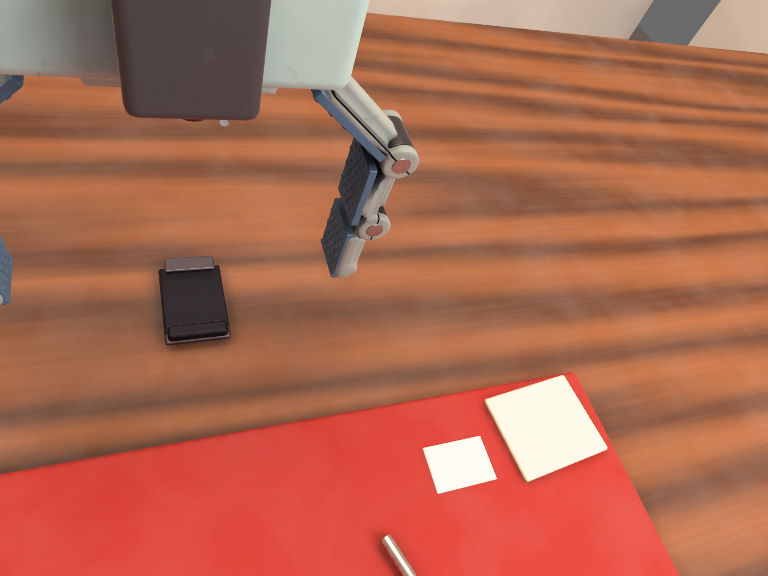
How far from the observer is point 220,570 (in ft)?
0.778

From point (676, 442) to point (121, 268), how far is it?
0.348 m

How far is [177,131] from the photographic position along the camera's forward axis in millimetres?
392

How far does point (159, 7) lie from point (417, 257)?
27.9 centimetres

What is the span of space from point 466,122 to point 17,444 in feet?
1.312

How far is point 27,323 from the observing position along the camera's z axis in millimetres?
285

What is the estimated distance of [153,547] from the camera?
23.6cm

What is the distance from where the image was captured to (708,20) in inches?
66.71

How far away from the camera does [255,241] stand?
354 millimetres

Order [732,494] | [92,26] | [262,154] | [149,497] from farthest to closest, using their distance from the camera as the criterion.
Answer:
[262,154] → [732,494] → [149,497] → [92,26]

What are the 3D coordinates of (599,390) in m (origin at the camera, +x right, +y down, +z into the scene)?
(0.137, 0.065, 0.355)

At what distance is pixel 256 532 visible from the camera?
0.249m

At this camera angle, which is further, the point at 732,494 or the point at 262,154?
the point at 262,154

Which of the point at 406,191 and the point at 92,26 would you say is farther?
the point at 406,191

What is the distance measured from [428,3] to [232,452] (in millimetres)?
1741

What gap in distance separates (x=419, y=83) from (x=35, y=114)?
30.5 centimetres

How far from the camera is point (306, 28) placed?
14.9 cm

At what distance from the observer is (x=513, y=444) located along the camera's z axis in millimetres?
305

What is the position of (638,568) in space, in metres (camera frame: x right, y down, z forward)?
(0.130, 0.143, 0.286)

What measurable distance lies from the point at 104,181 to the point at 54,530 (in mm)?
209

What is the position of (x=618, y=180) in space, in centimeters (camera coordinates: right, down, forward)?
(20.9, -9.6, 50.0)

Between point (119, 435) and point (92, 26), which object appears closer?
point (92, 26)

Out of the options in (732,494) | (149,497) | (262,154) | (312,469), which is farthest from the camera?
(262,154)
